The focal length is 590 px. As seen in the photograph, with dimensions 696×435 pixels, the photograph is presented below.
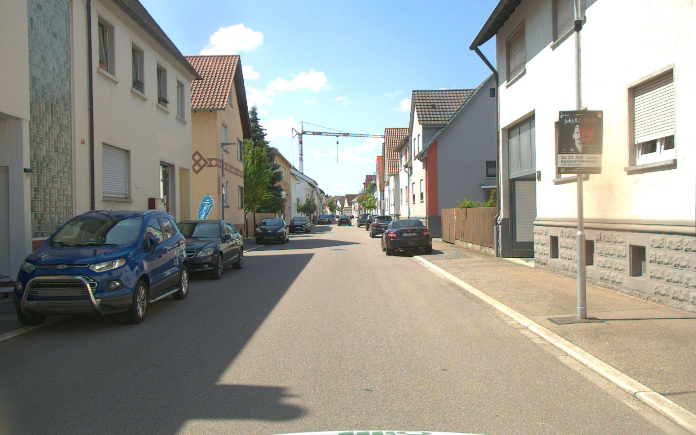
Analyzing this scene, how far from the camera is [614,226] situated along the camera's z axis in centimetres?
1071

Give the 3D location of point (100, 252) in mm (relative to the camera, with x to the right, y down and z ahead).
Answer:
(-3717, 539, 8594)

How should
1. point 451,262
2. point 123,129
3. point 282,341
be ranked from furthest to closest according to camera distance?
point 451,262 → point 123,129 → point 282,341

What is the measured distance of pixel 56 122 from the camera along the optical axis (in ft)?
41.9

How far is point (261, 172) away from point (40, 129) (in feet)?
103

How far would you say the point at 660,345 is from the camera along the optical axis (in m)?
6.46

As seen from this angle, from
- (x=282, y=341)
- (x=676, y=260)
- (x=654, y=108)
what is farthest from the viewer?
(x=654, y=108)

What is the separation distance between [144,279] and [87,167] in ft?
20.5

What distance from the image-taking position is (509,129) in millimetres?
19023

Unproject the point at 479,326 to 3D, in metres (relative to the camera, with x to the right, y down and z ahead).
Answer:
(1.74, 1.49, 8.11)

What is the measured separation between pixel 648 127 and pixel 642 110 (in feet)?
1.22

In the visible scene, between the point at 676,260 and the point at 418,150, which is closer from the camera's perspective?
the point at 676,260

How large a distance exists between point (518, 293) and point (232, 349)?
6.04m

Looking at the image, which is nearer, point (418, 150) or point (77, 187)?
point (77, 187)

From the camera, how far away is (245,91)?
35606 millimetres

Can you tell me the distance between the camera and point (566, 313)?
28.3 ft

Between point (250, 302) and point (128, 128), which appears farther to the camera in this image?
point (128, 128)

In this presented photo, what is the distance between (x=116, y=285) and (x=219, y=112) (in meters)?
22.0

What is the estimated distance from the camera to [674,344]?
6.50 metres

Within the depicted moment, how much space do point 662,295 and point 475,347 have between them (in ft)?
13.7

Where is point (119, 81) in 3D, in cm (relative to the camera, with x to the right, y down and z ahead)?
(-650, -351, 1622)

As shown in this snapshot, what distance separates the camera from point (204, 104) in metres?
28.5

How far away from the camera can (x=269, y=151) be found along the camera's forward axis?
51.1 m
